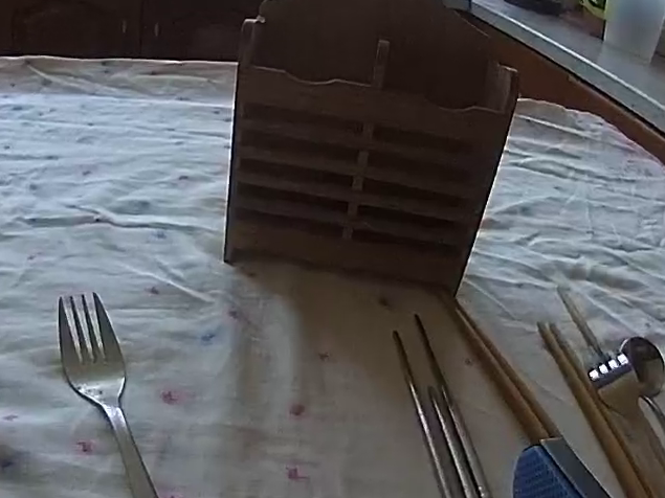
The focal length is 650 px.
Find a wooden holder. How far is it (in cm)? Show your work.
Location: (363, 160)
Opposite edges: (234, 95), (508, 136)
Size in pixels = sqrt((508 - 234)**2 + (136 - 95)**2) = 277 px
True size ~ 14.7 cm
Distance = focal length * true size / size in pixels = 650 * 14.7 / 277 = 34.5 cm
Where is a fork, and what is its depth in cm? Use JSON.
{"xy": [133, 469], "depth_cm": 24.2}
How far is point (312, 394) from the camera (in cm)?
29.3
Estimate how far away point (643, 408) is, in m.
0.295
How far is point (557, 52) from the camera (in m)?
0.960
